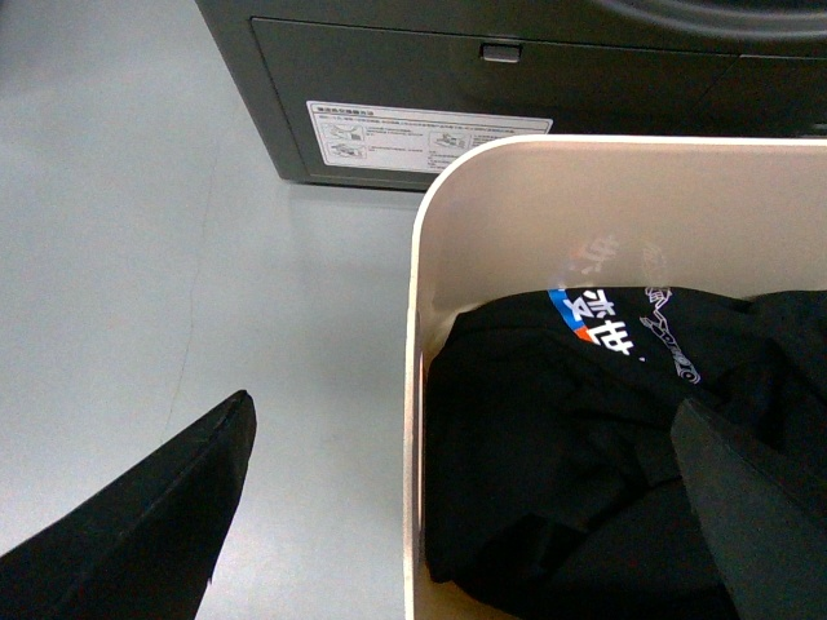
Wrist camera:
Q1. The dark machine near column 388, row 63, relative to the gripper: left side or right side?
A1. I'm going with left.

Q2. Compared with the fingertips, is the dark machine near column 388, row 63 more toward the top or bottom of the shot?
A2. The dark machine near column 388, row 63 is nearer the top of the shot than the fingertips.

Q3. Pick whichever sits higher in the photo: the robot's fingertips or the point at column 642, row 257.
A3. In the photo, the point at column 642, row 257 appears higher than the robot's fingertips.

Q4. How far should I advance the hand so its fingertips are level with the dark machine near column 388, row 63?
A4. Estimated 8.9 inches.

